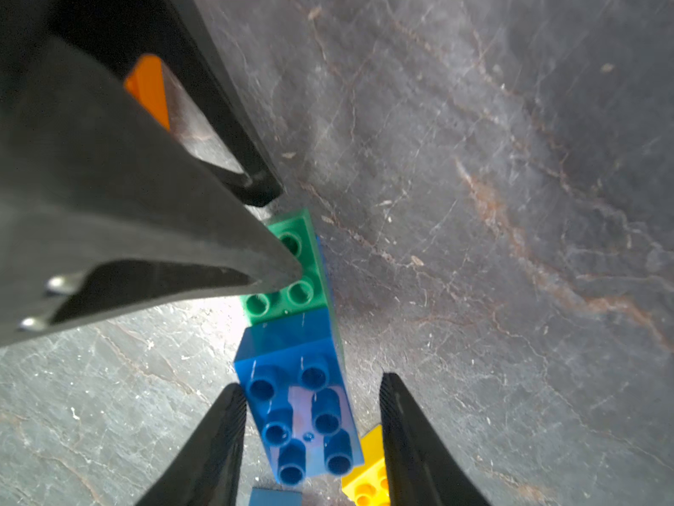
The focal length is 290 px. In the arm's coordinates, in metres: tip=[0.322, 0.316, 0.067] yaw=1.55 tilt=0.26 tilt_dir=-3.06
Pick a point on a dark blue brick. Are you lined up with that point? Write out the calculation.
Dark blue brick: pixel (299, 419)
Where the gripper would land: (308, 405)
Error right in the image ≈ -0.003 m
Error up in the image ≈ -0.003 m
Image right, in the arm's axes = (cos(yaw), sin(yaw)) = (cos(1.55), sin(1.55)) = (0.021, 1.000)
Image up, in the arm's axes = (-sin(yaw), cos(yaw)) = (-1.000, 0.021)
Move = error right × image right + error up × image up = -0.003 × (0.021, 1.000) + (-0.003) × (-1.000, 0.021) = (0.003, -0.003) m
New position = tip + move = (0.322, 0.316) + (0.003, -0.003) = (0.325, 0.313) m
Distance to move = √(0.003² + (-0.003)²) = 0.004 m
Lined up (within 0.02 m)? 0.004 < 0.02, so yes
